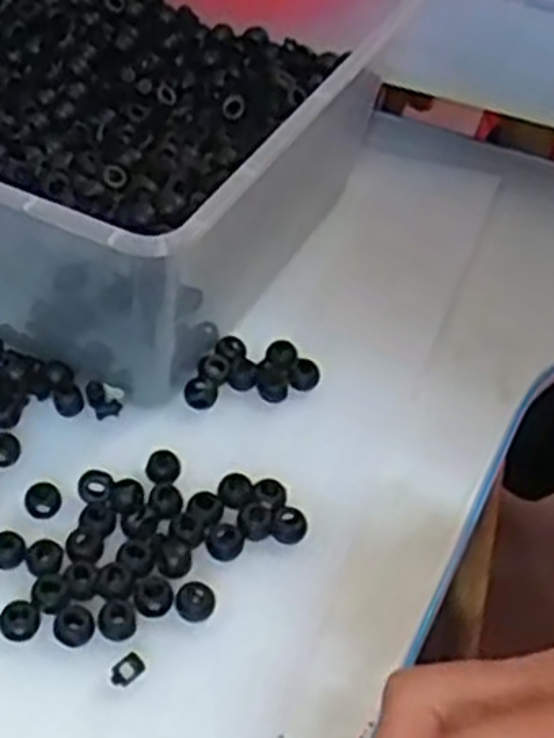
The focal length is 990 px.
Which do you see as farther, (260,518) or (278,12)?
(278,12)

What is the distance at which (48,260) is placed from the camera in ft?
1.503

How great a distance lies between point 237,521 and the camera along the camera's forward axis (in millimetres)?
478

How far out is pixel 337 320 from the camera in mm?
603

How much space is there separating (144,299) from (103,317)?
0.144 ft

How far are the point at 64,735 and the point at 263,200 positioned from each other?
1.171ft

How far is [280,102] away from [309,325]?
13.5 cm

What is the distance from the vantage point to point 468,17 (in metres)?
0.802

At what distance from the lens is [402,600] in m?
0.464

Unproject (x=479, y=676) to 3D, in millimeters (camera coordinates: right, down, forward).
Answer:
(54, 83, 276)

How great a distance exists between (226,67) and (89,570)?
1.174ft

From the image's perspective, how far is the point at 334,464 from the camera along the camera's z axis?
516 millimetres

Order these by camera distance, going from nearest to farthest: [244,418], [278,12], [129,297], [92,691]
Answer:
1. [92,691]
2. [129,297]
3. [244,418]
4. [278,12]

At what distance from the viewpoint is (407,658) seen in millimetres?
449

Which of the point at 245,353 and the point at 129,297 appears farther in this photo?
the point at 245,353

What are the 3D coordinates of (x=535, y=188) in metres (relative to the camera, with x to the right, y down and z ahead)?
(0.179, -0.127, 0.703)

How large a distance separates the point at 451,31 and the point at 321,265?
303 millimetres

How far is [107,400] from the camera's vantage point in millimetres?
522

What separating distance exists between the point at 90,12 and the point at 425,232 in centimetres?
27.0

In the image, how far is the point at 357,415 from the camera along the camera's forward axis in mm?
546

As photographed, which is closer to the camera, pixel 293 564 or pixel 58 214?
pixel 58 214

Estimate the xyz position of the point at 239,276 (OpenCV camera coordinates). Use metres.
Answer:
(-0.023, -0.055, 0.586)

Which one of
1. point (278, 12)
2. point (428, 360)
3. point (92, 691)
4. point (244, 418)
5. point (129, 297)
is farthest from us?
point (278, 12)
